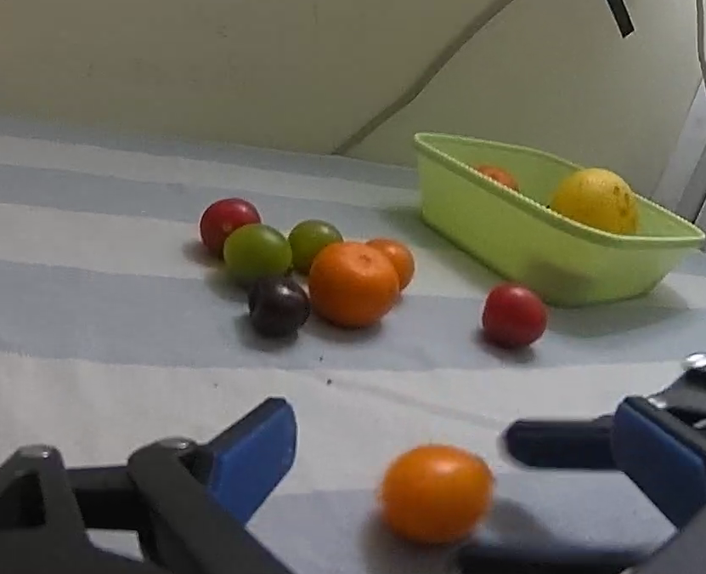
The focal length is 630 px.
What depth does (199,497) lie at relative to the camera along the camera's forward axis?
0.088m

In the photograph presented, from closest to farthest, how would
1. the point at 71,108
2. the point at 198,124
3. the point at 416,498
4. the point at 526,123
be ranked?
1. the point at 416,498
2. the point at 71,108
3. the point at 198,124
4. the point at 526,123

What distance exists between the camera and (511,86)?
590 mm

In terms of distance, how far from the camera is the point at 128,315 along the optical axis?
0.804 feet

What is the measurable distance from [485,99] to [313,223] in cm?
34.6

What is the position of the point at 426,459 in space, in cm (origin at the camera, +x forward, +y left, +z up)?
(17.5, -2.0, -4.9)

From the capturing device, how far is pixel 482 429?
0.786 ft

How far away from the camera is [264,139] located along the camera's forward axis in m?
0.529

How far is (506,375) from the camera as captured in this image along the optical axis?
27.8cm

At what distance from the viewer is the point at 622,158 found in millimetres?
695

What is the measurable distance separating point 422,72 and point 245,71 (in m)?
0.163

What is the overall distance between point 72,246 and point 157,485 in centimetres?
21.7

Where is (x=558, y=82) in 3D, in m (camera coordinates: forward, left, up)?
(0.606, -0.208, 0.212)

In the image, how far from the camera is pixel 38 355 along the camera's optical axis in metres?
0.206

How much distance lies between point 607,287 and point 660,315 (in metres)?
0.062

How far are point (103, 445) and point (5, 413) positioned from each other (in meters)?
0.035

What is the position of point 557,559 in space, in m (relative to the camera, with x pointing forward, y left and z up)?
(0.145, -0.050, -0.070)

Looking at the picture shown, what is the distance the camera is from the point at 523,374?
11.15 inches

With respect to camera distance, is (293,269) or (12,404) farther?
(293,269)

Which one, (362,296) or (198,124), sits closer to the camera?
(362,296)

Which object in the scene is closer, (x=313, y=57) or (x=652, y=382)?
(x=652, y=382)

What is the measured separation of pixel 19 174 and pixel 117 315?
155 mm

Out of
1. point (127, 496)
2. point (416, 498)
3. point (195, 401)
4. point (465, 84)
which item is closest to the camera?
point (127, 496)
